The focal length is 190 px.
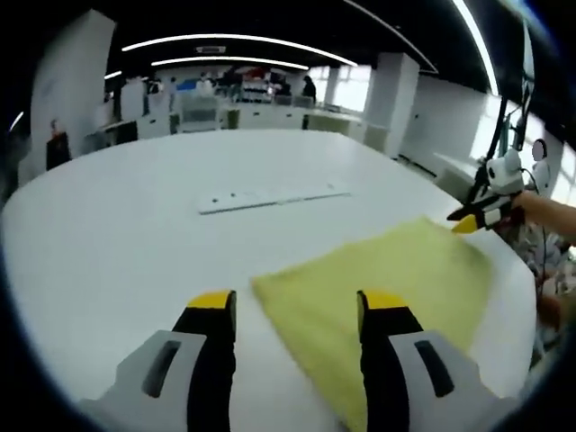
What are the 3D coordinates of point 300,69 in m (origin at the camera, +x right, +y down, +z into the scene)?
(0.157, -4.968, 5.372)

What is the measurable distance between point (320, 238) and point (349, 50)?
572.9 cm

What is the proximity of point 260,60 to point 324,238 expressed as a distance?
22.245 ft

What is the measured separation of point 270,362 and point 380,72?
502.2 centimetres

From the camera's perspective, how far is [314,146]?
2.177ft

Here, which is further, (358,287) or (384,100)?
(384,100)

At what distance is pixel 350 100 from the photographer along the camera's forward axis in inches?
183.28

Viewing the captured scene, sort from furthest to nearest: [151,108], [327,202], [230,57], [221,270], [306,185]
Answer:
[230,57], [151,108], [306,185], [327,202], [221,270]

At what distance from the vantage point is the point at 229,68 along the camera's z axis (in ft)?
15.215

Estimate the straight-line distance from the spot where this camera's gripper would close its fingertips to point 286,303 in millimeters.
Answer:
56

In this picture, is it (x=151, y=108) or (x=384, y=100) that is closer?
(x=151, y=108)

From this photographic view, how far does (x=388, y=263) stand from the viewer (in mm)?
226

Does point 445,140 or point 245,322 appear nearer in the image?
point 245,322

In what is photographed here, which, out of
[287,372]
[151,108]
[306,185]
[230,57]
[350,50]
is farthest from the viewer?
[230,57]

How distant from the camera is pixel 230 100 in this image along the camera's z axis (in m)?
4.673

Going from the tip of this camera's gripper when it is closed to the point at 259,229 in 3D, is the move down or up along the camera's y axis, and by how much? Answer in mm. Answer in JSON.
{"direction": "up", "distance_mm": 25}

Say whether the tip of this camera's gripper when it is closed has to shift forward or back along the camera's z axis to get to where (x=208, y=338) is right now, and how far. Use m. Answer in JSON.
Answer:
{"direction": "back", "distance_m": 0.067}

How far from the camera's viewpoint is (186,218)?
9.78 inches

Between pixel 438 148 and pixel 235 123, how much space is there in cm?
430.2

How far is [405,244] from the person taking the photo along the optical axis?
26.3 cm

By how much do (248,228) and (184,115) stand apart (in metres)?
2.006

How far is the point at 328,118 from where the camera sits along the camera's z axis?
2695mm

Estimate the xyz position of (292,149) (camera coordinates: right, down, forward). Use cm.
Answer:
(-1.1, -19.5, 58.4)

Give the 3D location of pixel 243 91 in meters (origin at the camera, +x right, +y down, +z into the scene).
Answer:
(-1.515, -3.484, 4.618)

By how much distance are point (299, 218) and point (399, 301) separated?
214mm

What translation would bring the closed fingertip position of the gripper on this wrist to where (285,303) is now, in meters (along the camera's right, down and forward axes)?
(-0.007, 0.037, 0.042)

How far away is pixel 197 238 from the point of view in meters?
0.222
